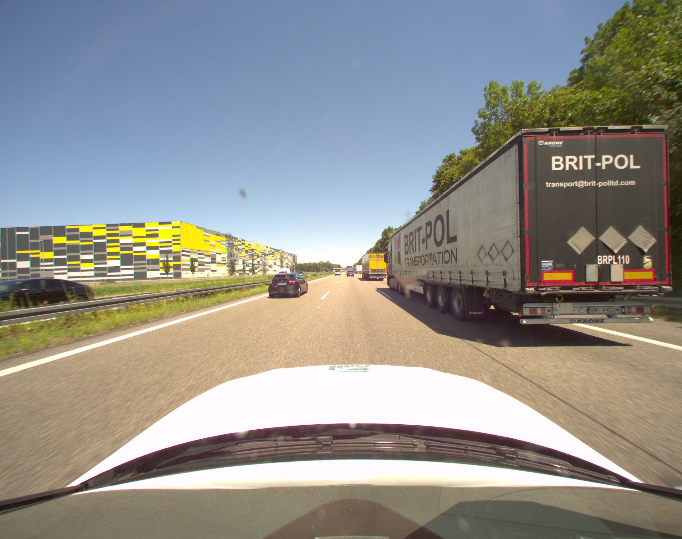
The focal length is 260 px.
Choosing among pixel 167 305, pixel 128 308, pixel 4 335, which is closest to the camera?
pixel 4 335

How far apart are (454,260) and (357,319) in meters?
3.37

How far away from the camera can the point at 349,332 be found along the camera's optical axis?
6304 mm

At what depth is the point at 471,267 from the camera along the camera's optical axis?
6522 mm

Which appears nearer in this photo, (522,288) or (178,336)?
(522,288)

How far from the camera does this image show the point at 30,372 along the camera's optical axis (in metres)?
4.04

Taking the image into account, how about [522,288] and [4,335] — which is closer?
[522,288]

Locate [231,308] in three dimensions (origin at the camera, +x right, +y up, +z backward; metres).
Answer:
(-4.85, -1.69, -10.88)

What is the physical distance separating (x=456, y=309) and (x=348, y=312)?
11.8 feet

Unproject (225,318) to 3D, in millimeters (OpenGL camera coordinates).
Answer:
(-4019, -1650, -8545)

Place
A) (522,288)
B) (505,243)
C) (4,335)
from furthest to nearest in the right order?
(4,335) > (505,243) > (522,288)

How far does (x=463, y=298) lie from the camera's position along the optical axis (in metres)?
7.32

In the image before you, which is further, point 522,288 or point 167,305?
point 167,305

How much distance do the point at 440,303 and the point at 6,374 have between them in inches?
395

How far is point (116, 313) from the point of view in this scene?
30.1ft

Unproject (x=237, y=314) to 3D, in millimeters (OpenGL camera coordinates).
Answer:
(-3894, -1654, -9145)

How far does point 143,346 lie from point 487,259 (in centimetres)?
771

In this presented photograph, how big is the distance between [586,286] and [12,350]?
1027 centimetres

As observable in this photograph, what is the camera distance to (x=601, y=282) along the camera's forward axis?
3.53 meters

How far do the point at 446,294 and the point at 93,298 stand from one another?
11.5 meters

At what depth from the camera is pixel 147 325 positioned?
7461 mm

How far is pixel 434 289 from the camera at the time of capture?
9628mm

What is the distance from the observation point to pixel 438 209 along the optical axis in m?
8.79
